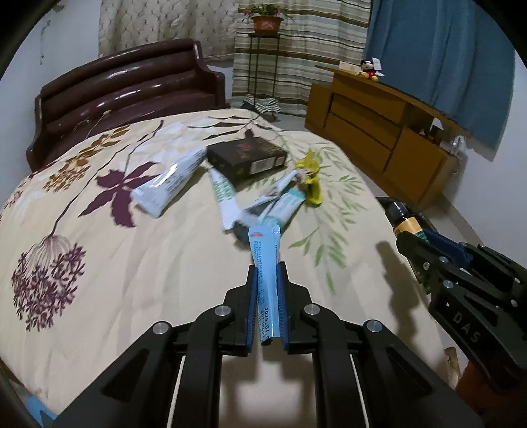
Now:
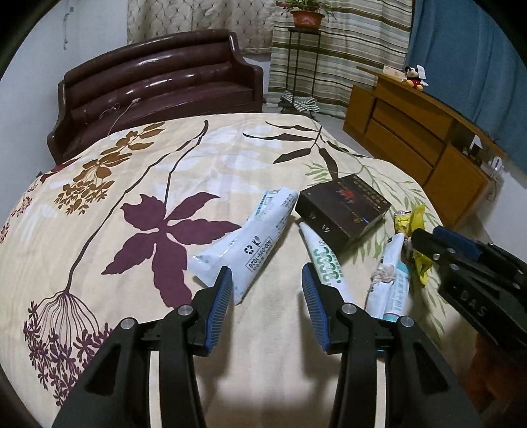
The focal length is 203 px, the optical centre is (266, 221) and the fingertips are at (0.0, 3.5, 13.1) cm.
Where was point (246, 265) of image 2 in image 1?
[165, 189]
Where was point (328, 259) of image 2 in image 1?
[224, 185]
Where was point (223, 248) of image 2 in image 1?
[152, 181]
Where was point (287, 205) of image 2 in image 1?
[197, 155]
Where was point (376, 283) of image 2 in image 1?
[260, 197]
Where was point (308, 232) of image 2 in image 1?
[213, 172]
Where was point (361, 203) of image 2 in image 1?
[255, 150]
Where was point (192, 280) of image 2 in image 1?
[134, 207]
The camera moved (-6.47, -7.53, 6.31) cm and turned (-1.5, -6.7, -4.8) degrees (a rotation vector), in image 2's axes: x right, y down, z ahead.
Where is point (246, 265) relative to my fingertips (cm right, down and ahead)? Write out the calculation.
In image 1: (165, 189)
Lens distortion: too large to triangulate
Estimated depth ~ 13.5 cm
Right of the camera = (x - centre x) * depth / focal length = (246 - 266) * 13.5 / 203 = -1.3 cm
Down from the camera = (y - centre y) * depth / focal length = (265 - 221) * 13.5 / 203 = 2.9 cm
Offset = (right, down, depth) - fingertips = (-1.3, 2.9, 13.5) - (0.0, 3.5, 13.1) = (-1.3, -0.6, 0.4) cm
Between the fingers? maybe
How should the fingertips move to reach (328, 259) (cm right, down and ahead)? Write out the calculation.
In image 1: (224, 185)
Lens distortion: small
Corrected for the turn = (224, 185) rotated by (1.5, 6.7, 4.8) degrees = (251, 178)
Shift in y = 178 - 259 = -81 px
Pixels from centre = 178 - 221 = -43 px
Depth = (focal length * move down - pixels from centre * move ahead) / shift = (203 * (-7.53) - (-43) * 6.31) / (-81) = (-1528.59 - (-271.33)) / (-81) = -1257.26 / (-81) = 15.5 cm
Right of the camera ~ 5.0 cm
Down from the camera ~ 3.1 cm
Offset = (right, down, depth) - fingertips = (5.0, 3.1, 15.5) - (0.0, 3.5, 13.1) = (5.0, -0.4, 2.4) cm
Between the fingers? no
